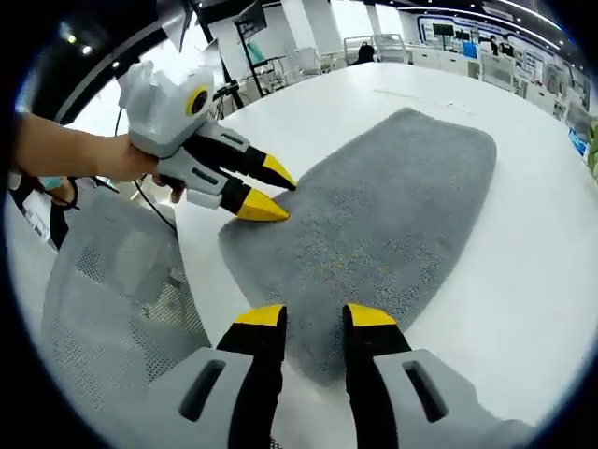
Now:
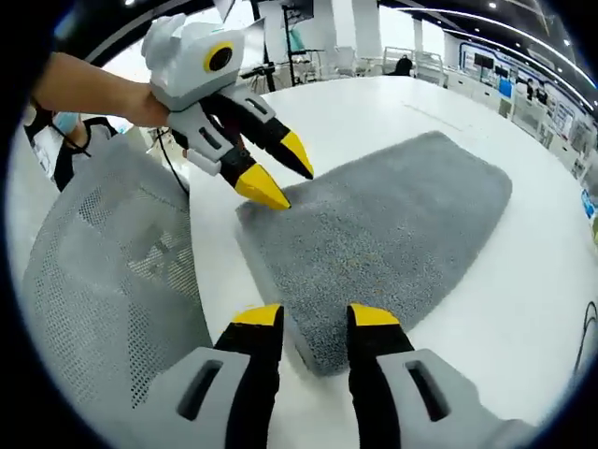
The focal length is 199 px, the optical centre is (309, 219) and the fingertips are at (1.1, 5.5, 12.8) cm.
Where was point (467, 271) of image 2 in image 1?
[464, 247]
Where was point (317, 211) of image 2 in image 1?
[294, 220]
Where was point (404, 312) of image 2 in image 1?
[401, 304]
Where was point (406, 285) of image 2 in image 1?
[399, 275]
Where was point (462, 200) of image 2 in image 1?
[446, 173]
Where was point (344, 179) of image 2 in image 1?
[319, 180]
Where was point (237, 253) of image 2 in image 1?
[229, 278]
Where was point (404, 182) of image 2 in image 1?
[382, 168]
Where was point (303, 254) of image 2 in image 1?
[286, 266]
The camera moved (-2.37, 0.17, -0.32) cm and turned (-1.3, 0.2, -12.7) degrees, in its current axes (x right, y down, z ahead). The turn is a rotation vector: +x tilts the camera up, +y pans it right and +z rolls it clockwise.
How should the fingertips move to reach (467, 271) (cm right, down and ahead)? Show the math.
Same point in image 1: (464, 247)
Lens distortion: too large to triangulate
Depth ≈ 14.6 cm
Right of the camera ≈ 15.8 cm
Down from the camera ≈ 5.2 cm
Offset = (right, down, depth) - fingertips = (15.8, 5.2, 14.6) - (1.1, 5.5, 12.8) = (14.7, -0.3, 1.8) cm
If I closed now, would that point be between the fingertips? no
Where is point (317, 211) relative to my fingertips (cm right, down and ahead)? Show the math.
Same point in image 1: (294, 220)
Lens distortion: small
Corrected for the turn = (294, 220) rotated by (1.3, -0.2, 12.7) degrees = (294, 212)
Disparity in x = 294 - 317 = -23 px
Pixels from centre = 294 - 309 = -15 px
Depth = (focal length * move right - pixels from centre * move ahead) / disparity = (199 * (-2.37) - (-15) * (-0.32)) / (-23) = (-471.63 - 4.8) / (-23) = -476.43 / (-23) = 20.7 cm
Right of the camera = (x - centre x) * depth / focal length = (317 - 309) * 20.7 / 199 = 0.8 cm
Down from the camera = (y - centre y) * depth / focal length = (211 - 219) * 20.7 / 199 = -0.8 cm
Offset = (right, down, depth) - fingertips = (0.8, -0.8, 20.7) - (1.1, 5.5, 12.8) = (-0.3, -6.3, 7.9) cm
If I closed now, would that point be between the fingertips? no
